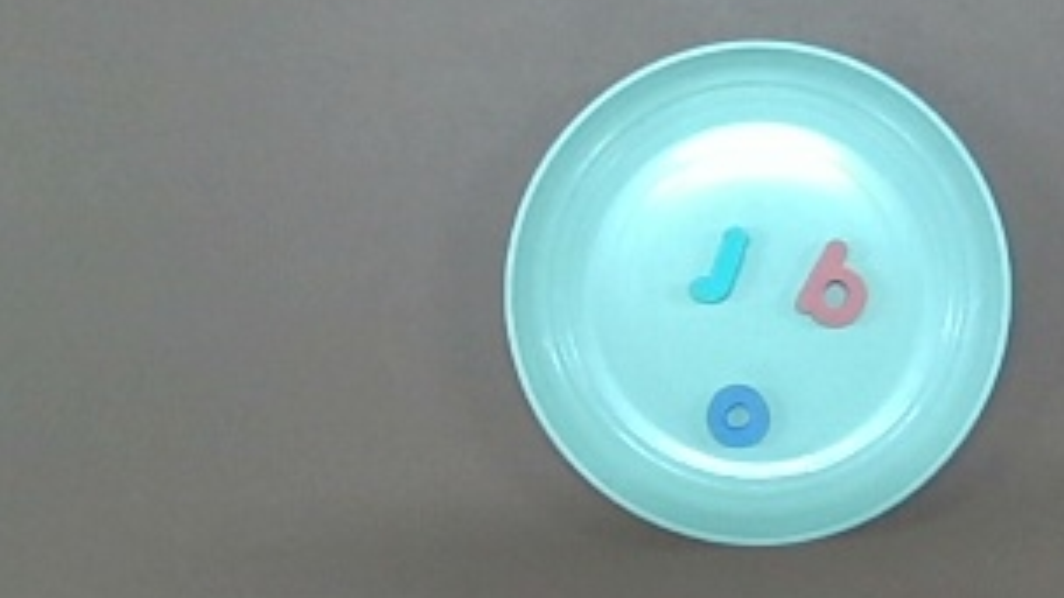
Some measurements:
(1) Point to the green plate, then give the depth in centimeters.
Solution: (908,403), 54.9 cm
